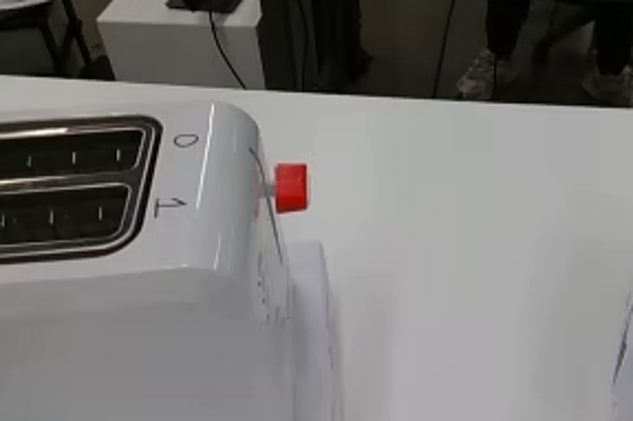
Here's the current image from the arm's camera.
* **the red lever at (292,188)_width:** 0.020 meters
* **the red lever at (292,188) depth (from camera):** 0.400 meters
